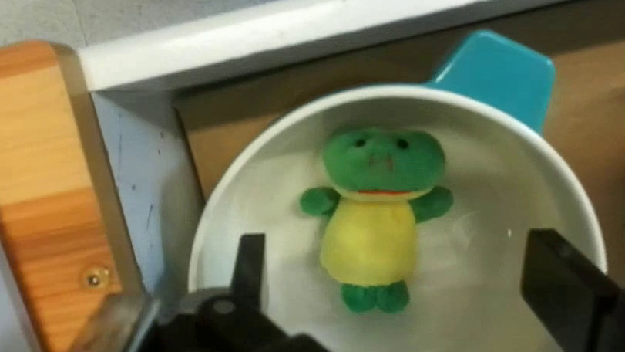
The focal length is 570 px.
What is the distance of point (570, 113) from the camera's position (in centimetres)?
21.9

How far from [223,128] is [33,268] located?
0.313 ft

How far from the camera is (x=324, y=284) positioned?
218mm

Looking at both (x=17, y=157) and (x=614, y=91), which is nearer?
(x=17, y=157)

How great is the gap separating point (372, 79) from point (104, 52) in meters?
0.102

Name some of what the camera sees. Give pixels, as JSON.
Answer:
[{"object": "white bowl", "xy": [589, 220]}]

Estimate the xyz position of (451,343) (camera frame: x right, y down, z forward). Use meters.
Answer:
(0.050, 0.060, 0.203)

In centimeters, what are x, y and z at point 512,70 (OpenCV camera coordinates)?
(6.1, -3.2, 17.5)

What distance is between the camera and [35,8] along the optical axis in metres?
0.726

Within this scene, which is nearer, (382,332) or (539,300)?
(539,300)

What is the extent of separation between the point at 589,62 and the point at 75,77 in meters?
0.179

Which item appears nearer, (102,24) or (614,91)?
(614,91)

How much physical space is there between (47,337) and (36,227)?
0.100ft

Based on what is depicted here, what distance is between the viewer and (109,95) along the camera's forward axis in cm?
16.6

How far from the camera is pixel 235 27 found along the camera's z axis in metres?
0.149

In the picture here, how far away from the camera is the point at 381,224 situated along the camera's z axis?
0.637 feet

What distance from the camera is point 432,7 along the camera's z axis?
0.144 metres

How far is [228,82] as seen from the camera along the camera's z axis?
22.0cm
